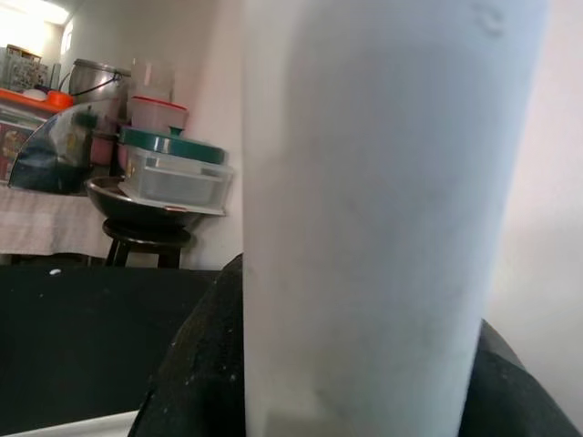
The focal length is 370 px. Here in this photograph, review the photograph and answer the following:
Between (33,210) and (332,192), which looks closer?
(332,192)

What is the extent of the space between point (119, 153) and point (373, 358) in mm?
1254

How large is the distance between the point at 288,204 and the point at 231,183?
1.02m

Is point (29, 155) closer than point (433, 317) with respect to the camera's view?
No

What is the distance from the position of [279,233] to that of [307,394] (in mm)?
30

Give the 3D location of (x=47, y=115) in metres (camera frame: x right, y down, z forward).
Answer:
(-0.686, -0.287, 1.026)

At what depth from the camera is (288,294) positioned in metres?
0.07

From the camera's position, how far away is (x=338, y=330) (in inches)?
2.49

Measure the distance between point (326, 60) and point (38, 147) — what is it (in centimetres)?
121.3

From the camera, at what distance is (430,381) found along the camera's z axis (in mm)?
66

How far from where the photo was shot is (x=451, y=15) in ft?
0.17

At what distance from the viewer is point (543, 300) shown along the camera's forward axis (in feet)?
1.64

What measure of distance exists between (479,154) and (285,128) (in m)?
0.03

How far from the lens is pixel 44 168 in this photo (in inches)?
40.78

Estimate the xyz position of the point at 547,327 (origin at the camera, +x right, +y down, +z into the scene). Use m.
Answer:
(0.337, 0.146, 0.492)

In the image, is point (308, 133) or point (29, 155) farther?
point (29, 155)

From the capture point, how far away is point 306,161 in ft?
0.19

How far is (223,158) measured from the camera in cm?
109.3

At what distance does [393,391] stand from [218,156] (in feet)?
3.41

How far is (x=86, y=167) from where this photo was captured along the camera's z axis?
1133 mm

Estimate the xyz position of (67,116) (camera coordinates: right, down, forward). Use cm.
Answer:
(-65.1, -29.3, 106.0)
